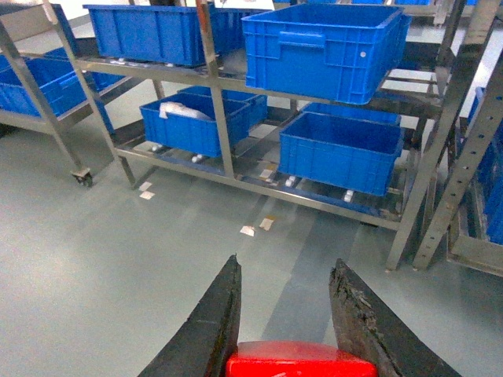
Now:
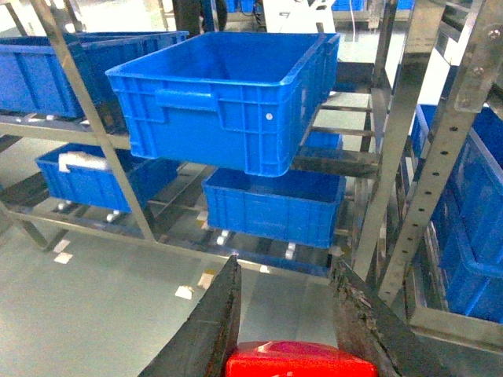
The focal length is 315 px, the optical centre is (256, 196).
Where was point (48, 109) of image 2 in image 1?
[170, 58]
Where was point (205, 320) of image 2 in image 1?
on the gripper
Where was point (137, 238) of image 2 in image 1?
[218, 175]
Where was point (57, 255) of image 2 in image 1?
[142, 193]
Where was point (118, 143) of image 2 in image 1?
[226, 84]
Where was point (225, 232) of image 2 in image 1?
[293, 178]
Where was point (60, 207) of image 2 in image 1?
[154, 149]
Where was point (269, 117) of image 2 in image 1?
[363, 55]
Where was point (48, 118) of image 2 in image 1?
[169, 65]
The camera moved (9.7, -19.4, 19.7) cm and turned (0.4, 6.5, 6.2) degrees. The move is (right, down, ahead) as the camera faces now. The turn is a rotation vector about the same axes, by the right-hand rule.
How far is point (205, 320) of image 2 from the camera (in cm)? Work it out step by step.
Same point in image 1: it moves with the camera, so can't triangulate
Depth by eye ≈ 7.1 cm
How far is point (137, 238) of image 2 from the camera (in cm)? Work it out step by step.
Same point in image 1: (218, 175)
Lens distortion: small
Without the rotation = (218, 175) rotated by (-0.4, -6.5, -6.2) degrees = (179, 183)
Shift in y = 183 - 238 = -55 px
Pixels from centre = 183 - 196 = -13 px
Depth = (focal length * move down - pixels from centre * move ahead) / shift = (315 * (-19.4) - (-13) * 19.7) / (-55) = (-6111 - (-256.1)) / (-55) = -5854.9 / (-55) = 106.5 cm
